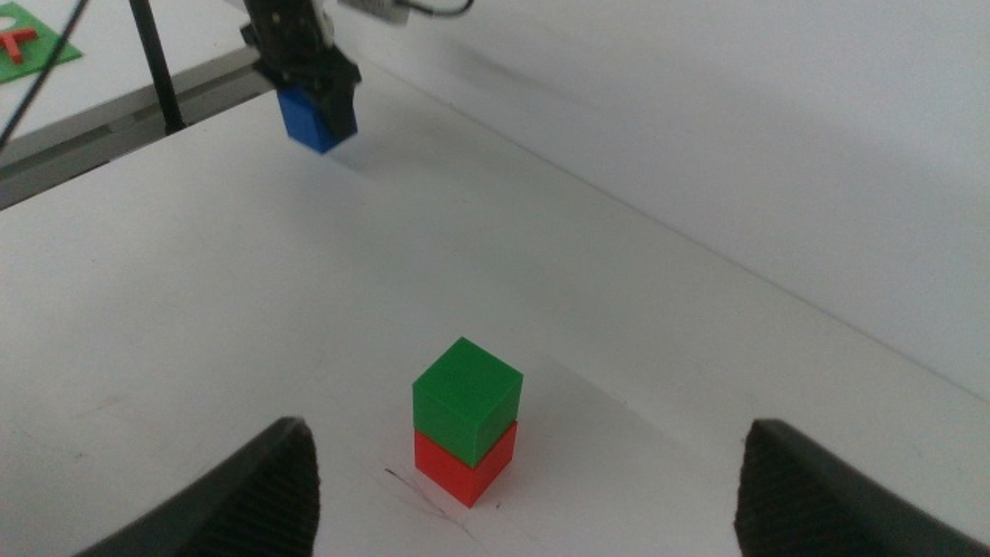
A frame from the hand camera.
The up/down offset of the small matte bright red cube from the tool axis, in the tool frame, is 209 millimetres down.
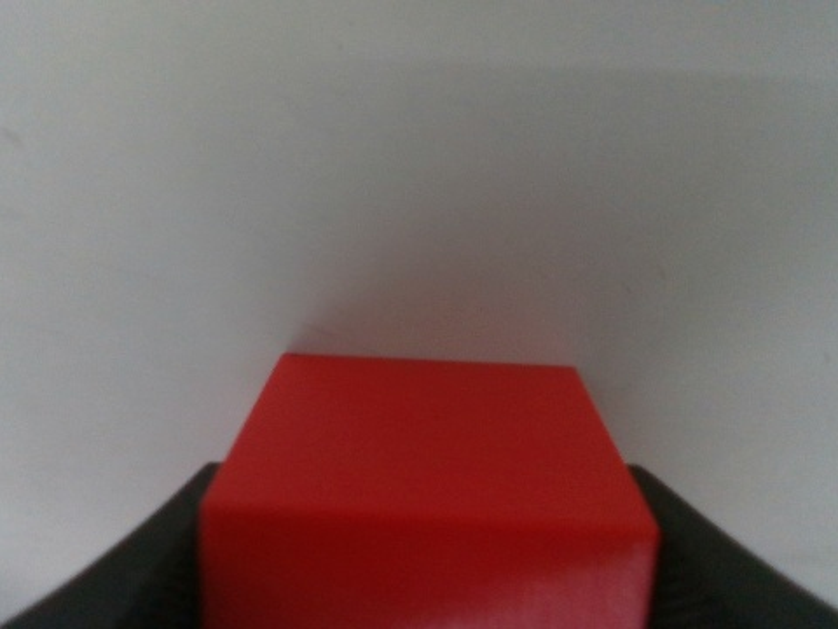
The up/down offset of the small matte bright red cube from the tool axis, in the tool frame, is 21 millimetres up.
